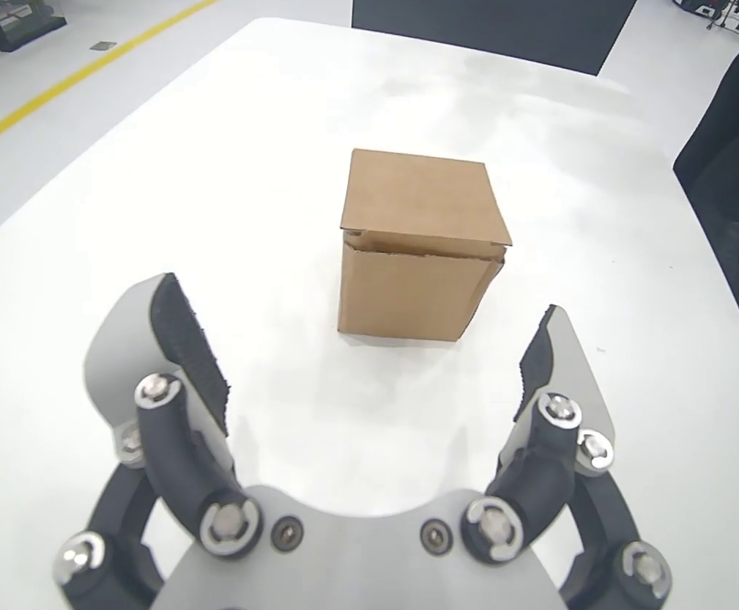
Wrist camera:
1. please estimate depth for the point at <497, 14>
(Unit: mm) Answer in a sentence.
I'd say 884 mm.
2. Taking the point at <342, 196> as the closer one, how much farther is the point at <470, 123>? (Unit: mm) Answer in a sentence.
The point at <470, 123> is 88 mm farther back.
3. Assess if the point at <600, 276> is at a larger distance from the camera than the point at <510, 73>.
no
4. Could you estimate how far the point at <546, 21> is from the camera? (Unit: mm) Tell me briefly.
Roughly 875 mm from the viewpoint.
